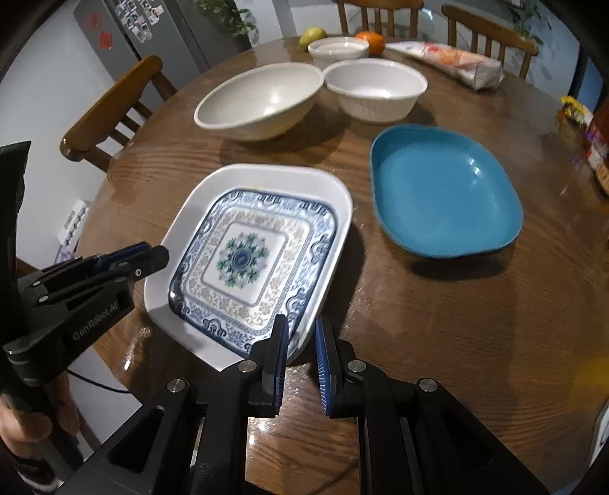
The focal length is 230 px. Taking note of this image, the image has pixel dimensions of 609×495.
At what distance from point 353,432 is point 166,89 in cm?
86.1

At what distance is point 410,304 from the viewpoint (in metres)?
0.145

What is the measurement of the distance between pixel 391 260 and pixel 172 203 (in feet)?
0.752

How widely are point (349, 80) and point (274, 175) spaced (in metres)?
0.188

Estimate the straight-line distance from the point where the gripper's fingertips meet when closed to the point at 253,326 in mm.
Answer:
37

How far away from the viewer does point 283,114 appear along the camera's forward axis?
17.2 centimetres

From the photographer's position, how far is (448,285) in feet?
0.470

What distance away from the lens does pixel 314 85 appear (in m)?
0.200

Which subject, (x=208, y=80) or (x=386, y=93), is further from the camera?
(x=208, y=80)

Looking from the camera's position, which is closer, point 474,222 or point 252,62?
point 474,222

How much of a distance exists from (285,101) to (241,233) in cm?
18.8

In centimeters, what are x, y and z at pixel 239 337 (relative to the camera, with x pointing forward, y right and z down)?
(14.5, -4.1, 5.1)

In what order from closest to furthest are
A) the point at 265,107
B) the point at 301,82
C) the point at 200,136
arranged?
1. the point at 301,82
2. the point at 265,107
3. the point at 200,136

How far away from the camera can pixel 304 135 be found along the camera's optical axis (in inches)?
9.02

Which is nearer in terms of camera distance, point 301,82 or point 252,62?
point 301,82

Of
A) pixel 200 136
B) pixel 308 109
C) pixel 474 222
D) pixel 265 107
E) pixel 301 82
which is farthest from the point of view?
pixel 200 136

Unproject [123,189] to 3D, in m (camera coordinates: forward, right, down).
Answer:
(0.277, -0.280, -0.110)

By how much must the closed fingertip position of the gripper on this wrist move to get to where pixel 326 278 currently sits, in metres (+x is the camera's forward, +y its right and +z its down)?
(0.001, 0.012, -0.026)

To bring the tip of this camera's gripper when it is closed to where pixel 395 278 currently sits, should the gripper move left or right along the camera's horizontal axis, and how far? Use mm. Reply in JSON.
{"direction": "right", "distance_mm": 63}

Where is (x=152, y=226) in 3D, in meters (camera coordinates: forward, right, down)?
(0.223, -0.167, -0.037)

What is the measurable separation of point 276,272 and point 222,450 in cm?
11.9

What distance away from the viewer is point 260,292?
5.97 inches

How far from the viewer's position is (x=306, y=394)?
13.5 cm

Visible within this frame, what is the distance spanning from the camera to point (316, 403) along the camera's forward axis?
0.132 metres

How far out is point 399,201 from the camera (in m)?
0.171

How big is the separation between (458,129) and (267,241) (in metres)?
0.255

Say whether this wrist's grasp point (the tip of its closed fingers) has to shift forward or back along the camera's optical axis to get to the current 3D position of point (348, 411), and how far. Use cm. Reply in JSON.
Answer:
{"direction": "back", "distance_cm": 6.6}
